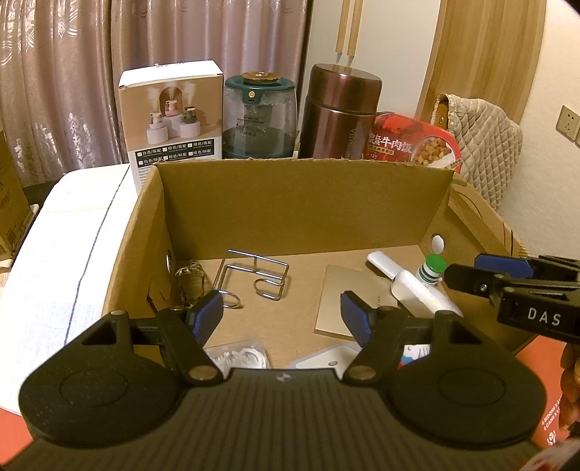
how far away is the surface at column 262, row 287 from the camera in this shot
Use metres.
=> That's 0.285 metres.
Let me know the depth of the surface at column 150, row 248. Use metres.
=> I'd say 0.186 metres.
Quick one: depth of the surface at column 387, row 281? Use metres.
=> Around 0.307 metres.
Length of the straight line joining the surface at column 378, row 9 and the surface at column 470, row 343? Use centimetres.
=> It's about 82.0 centimetres.
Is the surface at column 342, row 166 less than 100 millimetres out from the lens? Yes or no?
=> no
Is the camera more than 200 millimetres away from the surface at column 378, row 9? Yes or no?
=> yes
